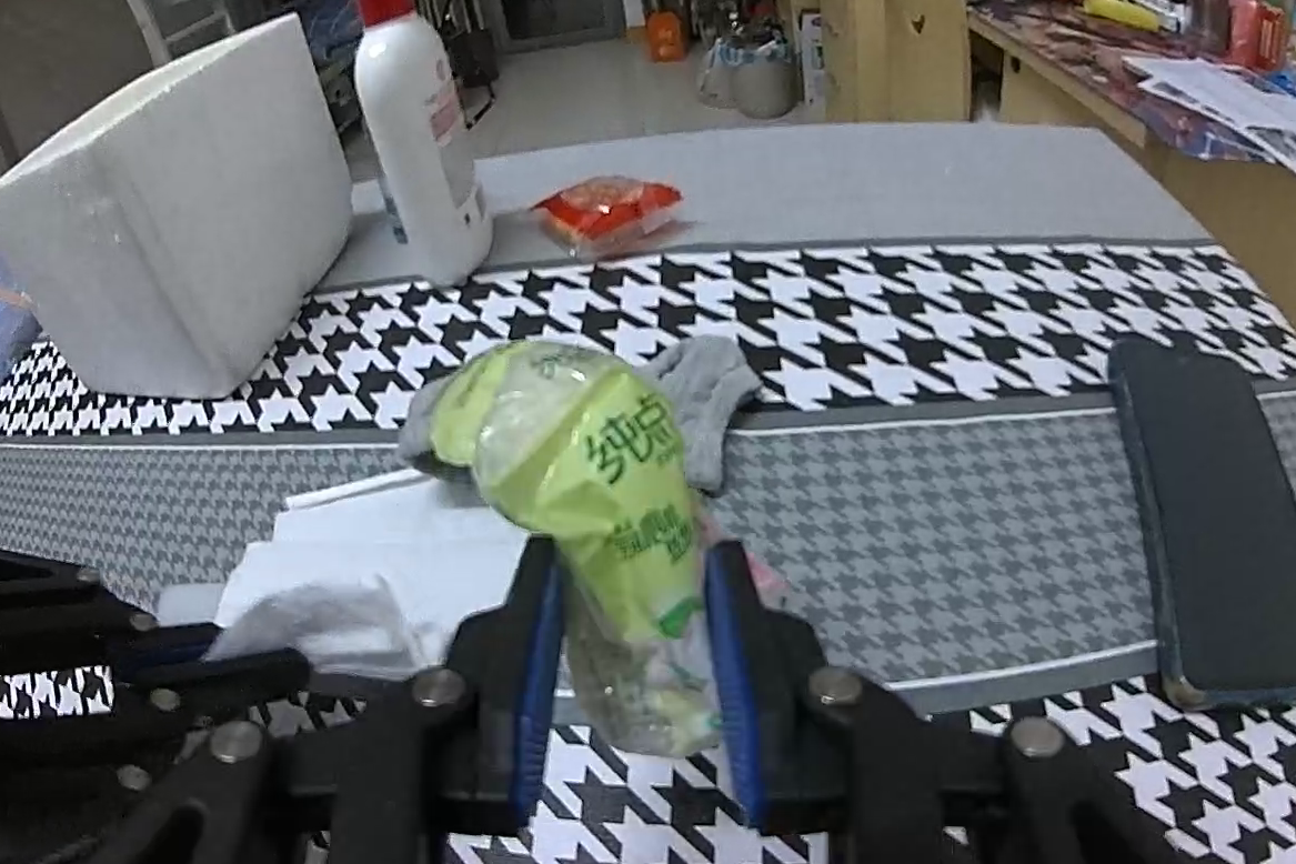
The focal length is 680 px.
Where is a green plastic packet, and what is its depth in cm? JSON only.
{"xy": [586, 473], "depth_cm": 10.8}
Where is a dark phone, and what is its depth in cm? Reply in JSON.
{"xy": [1211, 518], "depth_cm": 16.9}
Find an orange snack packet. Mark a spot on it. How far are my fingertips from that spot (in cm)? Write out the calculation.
Where the fingertips would meet: pixel (638, 571), depth ≈ 12.9 cm
Orange snack packet: pixel (612, 211), depth ≈ 34.9 cm
Forward = object depth - fingertip depth = 34.9 - 12.9 = 22.0 cm
Right of the fingertips ≈ -1.2 cm
Down from the fingertips ≈ -12.6 cm
Distance = √(forward² + right² + down²) = √(22.0² + (-1.2)² + (-12.6)²) = 25.4 cm
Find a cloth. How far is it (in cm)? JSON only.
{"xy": [344, 602], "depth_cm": 16.9}
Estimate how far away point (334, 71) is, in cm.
259.8
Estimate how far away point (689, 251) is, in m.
0.354
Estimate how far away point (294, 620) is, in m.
0.166
